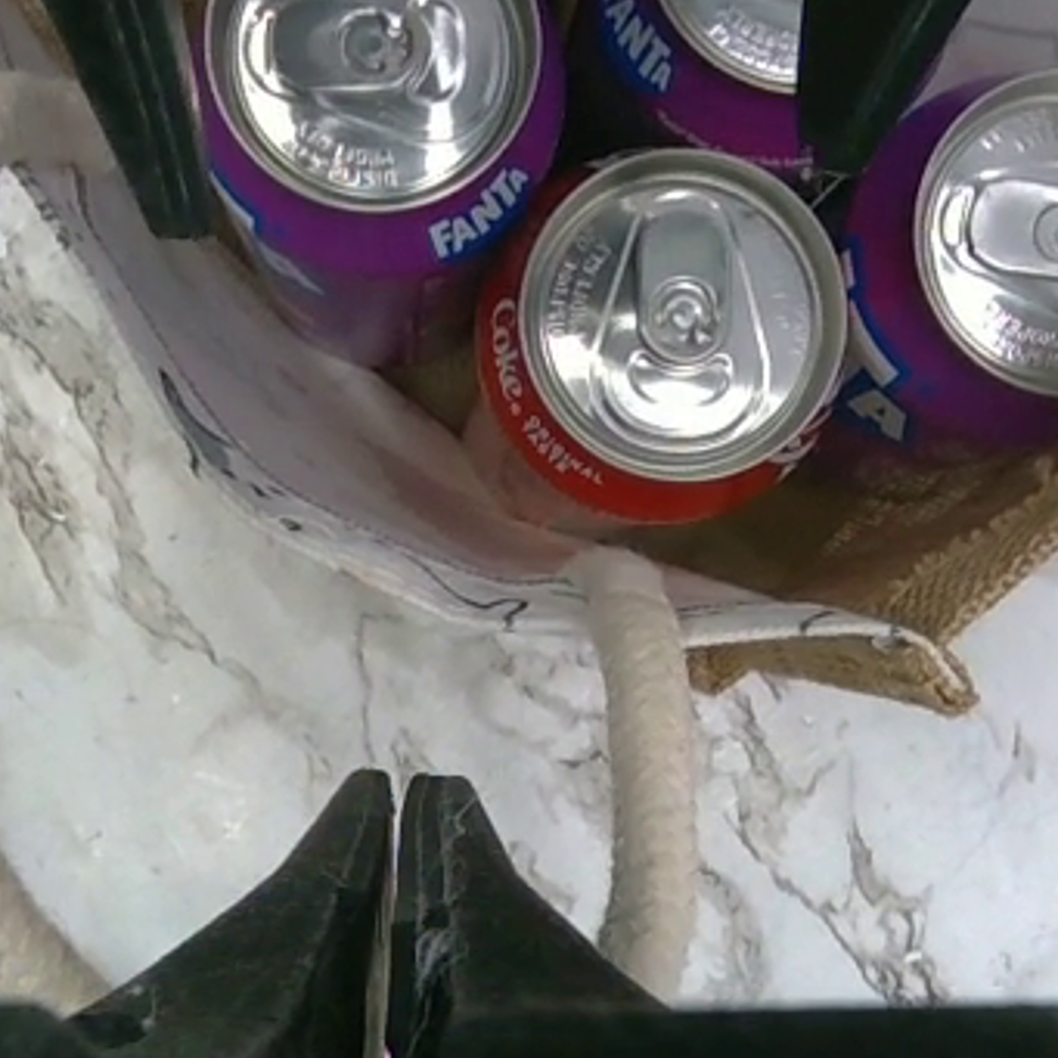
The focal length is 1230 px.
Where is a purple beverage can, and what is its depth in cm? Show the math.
Position in the image: (1044, 218)
Edge pixels: (1023, 79), (1023, 448)
Apparent size = 448 - 79 = 369 px
True size ≈ 6.0 cm
Depth = focal length × true size / apparent size = 1230 × 6.0 / 369 = 20.0 cm
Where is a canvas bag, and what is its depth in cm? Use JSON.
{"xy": [836, 625], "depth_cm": 16.4}
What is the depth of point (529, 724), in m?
0.32
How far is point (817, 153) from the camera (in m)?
0.15
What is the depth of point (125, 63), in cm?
11.6
